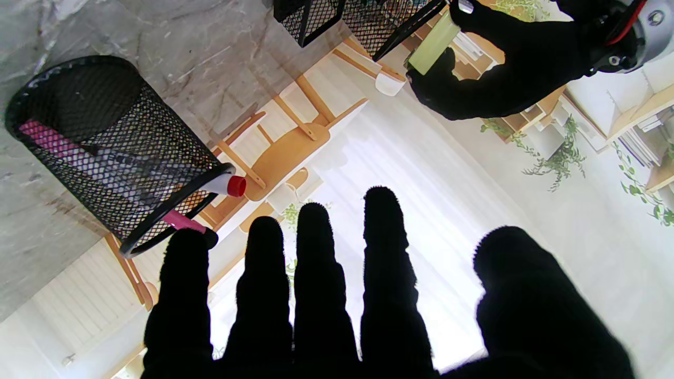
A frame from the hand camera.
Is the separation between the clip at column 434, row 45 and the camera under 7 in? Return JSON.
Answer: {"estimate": false}
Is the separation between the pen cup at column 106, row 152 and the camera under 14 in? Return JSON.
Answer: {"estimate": true}
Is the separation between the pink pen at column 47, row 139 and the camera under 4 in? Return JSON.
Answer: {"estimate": false}
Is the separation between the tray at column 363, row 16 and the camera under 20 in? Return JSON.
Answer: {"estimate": true}
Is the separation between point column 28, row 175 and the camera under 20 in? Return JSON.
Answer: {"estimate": true}
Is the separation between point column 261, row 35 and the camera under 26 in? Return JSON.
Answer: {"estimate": true}
